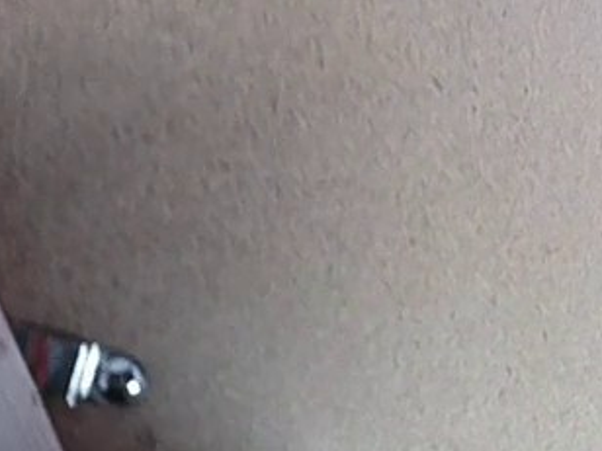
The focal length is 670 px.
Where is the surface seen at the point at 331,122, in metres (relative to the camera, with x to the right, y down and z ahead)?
(0.005, -0.016, 0.104)

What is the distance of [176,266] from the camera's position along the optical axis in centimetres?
9.2

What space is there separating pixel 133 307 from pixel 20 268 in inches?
0.65

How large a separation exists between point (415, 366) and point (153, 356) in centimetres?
4.8

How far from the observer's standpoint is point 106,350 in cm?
8.7

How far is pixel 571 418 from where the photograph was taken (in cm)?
14.4

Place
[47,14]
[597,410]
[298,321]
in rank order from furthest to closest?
[597,410], [298,321], [47,14]

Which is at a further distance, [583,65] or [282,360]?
[583,65]

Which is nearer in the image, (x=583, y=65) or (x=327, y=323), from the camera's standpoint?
(x=327, y=323)

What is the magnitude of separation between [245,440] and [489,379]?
54 mm

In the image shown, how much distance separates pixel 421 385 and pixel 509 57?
6.5cm

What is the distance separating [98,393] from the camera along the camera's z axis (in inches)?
3.40

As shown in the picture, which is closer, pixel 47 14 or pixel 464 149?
pixel 47 14

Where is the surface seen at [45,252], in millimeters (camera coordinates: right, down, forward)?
(-33, 3, 82)

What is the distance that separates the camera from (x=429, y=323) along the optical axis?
116mm

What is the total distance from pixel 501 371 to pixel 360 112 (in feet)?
0.195

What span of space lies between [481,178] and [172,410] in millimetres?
70

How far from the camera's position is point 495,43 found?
0.410 feet

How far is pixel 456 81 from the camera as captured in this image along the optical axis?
119 mm

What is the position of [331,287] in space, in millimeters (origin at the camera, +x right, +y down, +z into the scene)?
(5, 10, 105)

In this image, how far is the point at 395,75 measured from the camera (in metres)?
0.111

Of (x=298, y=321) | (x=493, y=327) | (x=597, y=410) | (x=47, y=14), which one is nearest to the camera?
(x=47, y=14)

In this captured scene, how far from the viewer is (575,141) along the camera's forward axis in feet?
0.459
